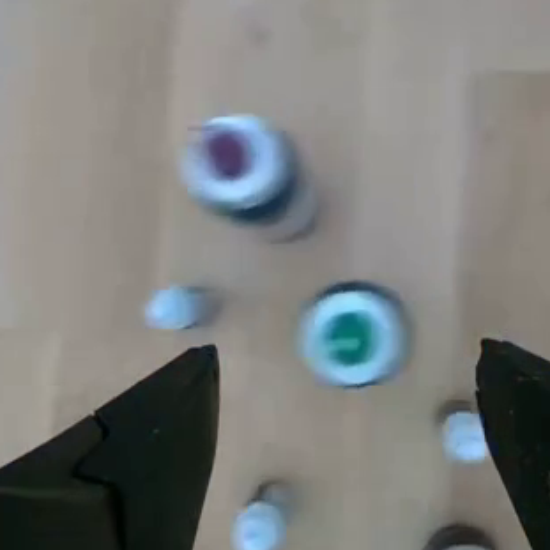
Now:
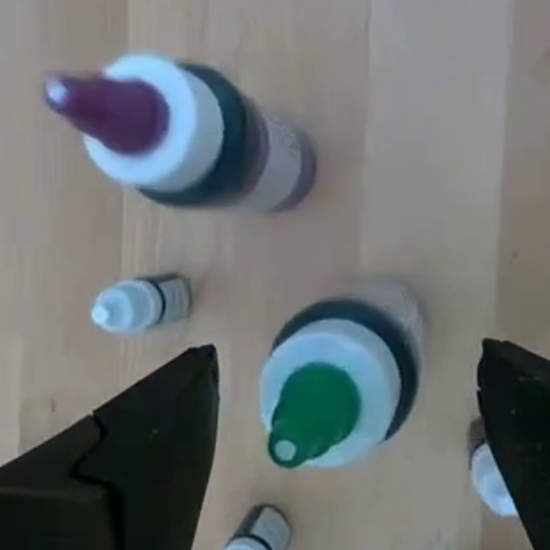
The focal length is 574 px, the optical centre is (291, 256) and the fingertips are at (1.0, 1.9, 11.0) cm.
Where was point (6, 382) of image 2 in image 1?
[41, 376]
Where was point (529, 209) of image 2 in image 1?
[476, 241]
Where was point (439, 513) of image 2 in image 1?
[416, 481]
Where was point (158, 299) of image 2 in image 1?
[198, 302]
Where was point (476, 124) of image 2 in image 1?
[438, 179]
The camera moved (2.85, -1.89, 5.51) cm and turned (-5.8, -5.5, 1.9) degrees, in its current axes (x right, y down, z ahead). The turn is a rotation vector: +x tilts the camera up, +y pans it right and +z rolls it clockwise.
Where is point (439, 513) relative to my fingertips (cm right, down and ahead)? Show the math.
Same point in image 1: (416, 481)
Lens distortion: small
Corrected for the turn = (416, 481) rotated by (5.8, 5.5, -1.9) degrees = (476, 416)
Parallax in y = 416 - 513 = -97 px
Pixels from centre = 416 - 256 = 160 px
Depth = (focal length * move down - pixels from centre * move ahead) / parallax = (574 * (-1.89) - 160 * 5.51) / (-97) = (-1084.86 - 881.6) / (-97) = -1966.46 / (-97) = 20.3 cm
Right of the camera = (x - centre x) * depth / focal length = (439 - 291) * 20.3 / 574 = 5.2 cm
Down from the camera = (y - centre y) * depth / focal length = (513 - 256) * 20.3 / 574 = 9.1 cm
From the fingertips = (right, down, depth) - fingertips = (5.2, 9.1, 20.3) - (1.0, 1.9, 11.0) = (4.2, 7.2, 9.3) cm
If I closed now, would that point be between the fingertips? no
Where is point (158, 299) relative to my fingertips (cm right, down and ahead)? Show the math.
Same point in image 1: (198, 302)
Lens distortion: small
Corrected for the turn = (198, 302) rotated by (5.8, 5.5, -1.9) degrees = (255, 246)
Parallax in x = 255 - 158 = 97 px
Pixels from centre = 255 - 291 = -36 px
Depth = (focal length * move right - pixels from centre * move ahead) / parallax = (574 * 2.85 - (-36) * 5.51) / 97 = (1635.9 - (-198.36)) / 97 = 1834.26 / 97 = 18.9 cm
Right of the camera = (x - centre x) * depth / focal length = (158 - 291) * 18.9 / 574 = -4.4 cm
Down from the camera = (y - centre y) * depth / focal length = (299 - 256) * 18.9 / 574 = 1.4 cm
From the fingertips = (right, down, depth) - fingertips = (-4.4, 1.4, 18.9) - (1.0, 1.9, 11.0) = (-5.4, -0.5, 7.9) cm
If I closed now, would that point be between the fingertips? no
